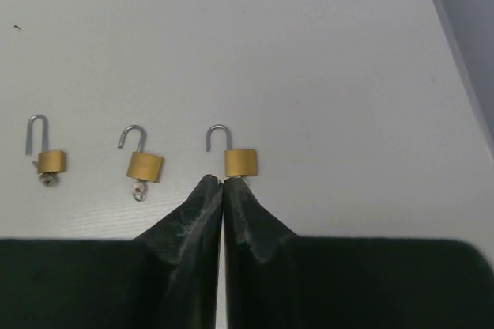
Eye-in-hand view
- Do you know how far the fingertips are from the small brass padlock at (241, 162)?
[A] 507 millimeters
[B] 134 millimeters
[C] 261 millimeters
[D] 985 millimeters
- [C]
